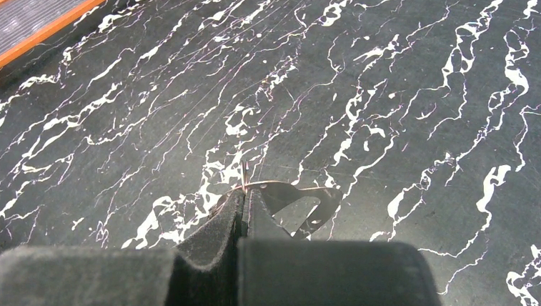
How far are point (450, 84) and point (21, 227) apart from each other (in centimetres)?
49.0

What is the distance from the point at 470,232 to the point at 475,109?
126 mm

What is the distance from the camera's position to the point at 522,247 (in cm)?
24.7

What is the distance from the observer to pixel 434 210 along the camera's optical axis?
27.1 centimetres

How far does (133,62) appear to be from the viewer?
0.43 metres

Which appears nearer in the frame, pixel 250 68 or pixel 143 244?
pixel 143 244

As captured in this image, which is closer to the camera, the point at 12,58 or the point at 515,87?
the point at 515,87

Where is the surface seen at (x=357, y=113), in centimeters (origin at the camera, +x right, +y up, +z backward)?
(9.2, 4.2, -33.0)

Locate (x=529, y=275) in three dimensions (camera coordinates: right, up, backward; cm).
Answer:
(19.8, -9.4, -23.8)

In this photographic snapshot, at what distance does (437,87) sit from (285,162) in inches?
7.02

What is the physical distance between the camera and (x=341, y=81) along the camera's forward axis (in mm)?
354

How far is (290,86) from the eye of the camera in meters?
0.36

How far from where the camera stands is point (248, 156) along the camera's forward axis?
326 mm

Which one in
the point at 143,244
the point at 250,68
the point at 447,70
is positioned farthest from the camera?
the point at 250,68

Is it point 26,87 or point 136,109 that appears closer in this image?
point 136,109

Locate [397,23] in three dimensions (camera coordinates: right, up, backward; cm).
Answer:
(15.4, 15.7, -38.2)

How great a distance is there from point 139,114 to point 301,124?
7.99 inches

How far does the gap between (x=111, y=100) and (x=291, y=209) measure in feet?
0.92

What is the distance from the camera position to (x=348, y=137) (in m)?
0.32

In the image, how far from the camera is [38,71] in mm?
455

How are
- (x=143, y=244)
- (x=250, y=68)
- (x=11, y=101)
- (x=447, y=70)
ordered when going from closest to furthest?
(x=143, y=244), (x=447, y=70), (x=250, y=68), (x=11, y=101)

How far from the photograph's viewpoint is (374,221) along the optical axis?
0.902 ft

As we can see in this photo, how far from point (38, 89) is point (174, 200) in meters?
0.30
